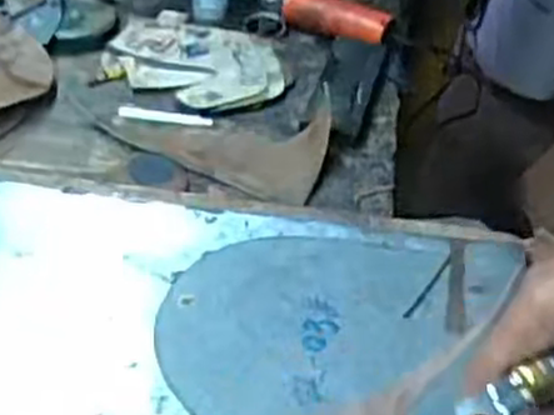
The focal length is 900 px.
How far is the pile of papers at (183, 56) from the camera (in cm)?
83.2
